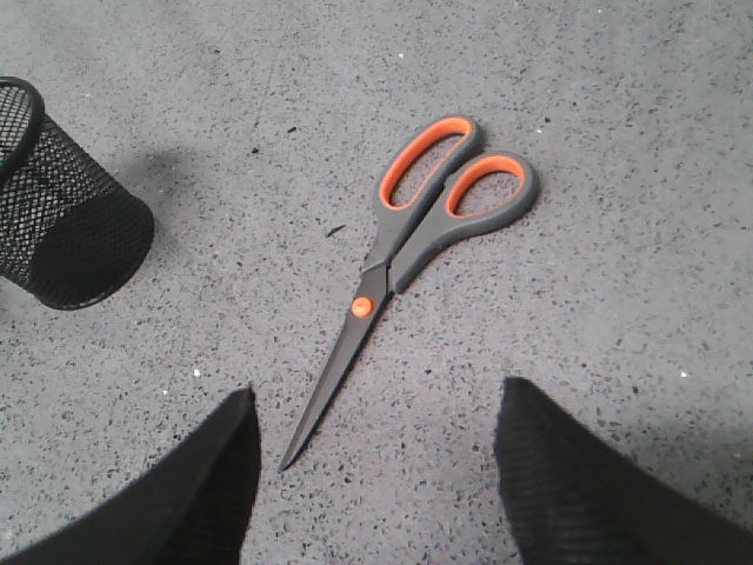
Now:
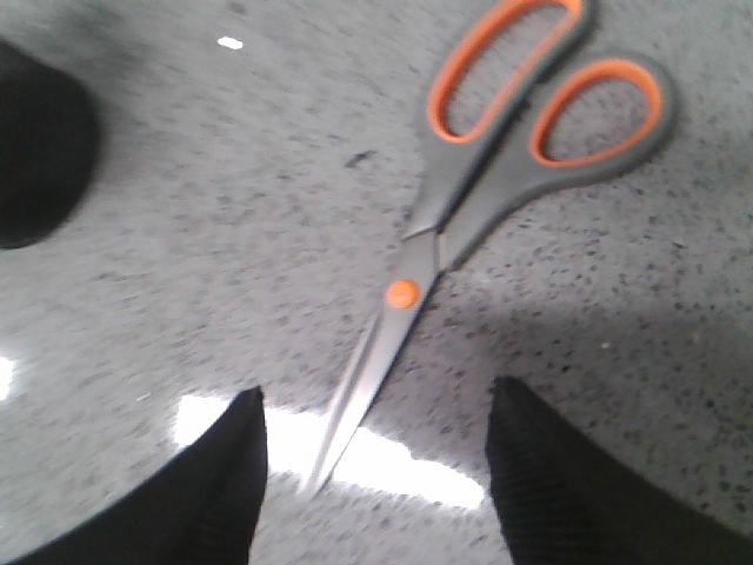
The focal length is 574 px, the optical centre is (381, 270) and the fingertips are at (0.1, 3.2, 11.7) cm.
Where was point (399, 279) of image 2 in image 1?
[359, 297]
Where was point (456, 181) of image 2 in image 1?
[398, 233]
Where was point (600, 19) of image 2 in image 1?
[488, 141]
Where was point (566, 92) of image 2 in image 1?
[467, 176]
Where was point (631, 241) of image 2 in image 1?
[518, 265]
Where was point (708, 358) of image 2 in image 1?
[578, 335]
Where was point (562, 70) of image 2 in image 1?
[465, 165]
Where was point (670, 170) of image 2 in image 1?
[540, 221]
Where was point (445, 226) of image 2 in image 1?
[392, 262]
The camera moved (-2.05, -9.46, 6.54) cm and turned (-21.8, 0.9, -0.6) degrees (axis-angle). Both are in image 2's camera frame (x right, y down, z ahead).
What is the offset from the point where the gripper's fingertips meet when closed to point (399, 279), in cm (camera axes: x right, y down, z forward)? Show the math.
Match in image 1: (359, 297)
Lens distortion: small
Corrected for the turn = (359, 297) rotated by (21.8, -0.9, 0.6) degrees = (349, 71)
Disparity in y = 71 - 279 = -208 px
Pixels from centre = 71 - 270 = -199 px
Depth = (focal length * move down - pixels from centre * move ahead) / disparity = (574 * (-9.46) - (-199) * 6.54) / (-208) = (-5430.04 - (-1301.46)) / (-208) = -4128.58 / (-208) = 19.8 cm
Right of the camera = (x - centre x) * depth / focal length = (399 - 381) * 19.8 / 574 = 0.6 cm
Down from the camera = (y - centre y) * depth / focal length = (279 - 270) * 19.8 / 574 = 0.3 cm
From the fingertips = (right, down, depth) - fingertips = (0.6, 0.3, 19.8) - (0.1, 3.2, 11.7) = (0.5, -2.9, 8.1) cm
Between the fingers? no
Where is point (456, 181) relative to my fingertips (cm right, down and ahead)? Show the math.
Match in image 1: (398, 233)
Lens distortion: small
Corrected for the turn = (398, 233) rotated by (21.8, -0.9, 0.6) degrees = (392, -3)
Disparity in y = -3 - 181 = -184 px
Pixels from centre = -3 - 270 = -273 px
Depth = (focal length * move down - pixels from centre * move ahead) / disparity = (574 * (-9.46) - (-273) * 6.54) / (-184) = (-5430.04 - (-1785.42)) / (-184) = -3644.62 / (-184) = 19.8 cm
Right of the camera = (x - centre x) * depth / focal length = (456 - 381) * 19.8 / 574 = 2.6 cm
Down from the camera = (y - centre y) * depth / focal length = (181 - 270) * 19.8 / 574 = -3.1 cm
From the fingertips = (right, down, depth) - fingertips = (2.6, -3.1, 19.8) - (0.1, 3.2, 11.7) = (2.5, -6.3, 8.1) cm
Between the fingers? no
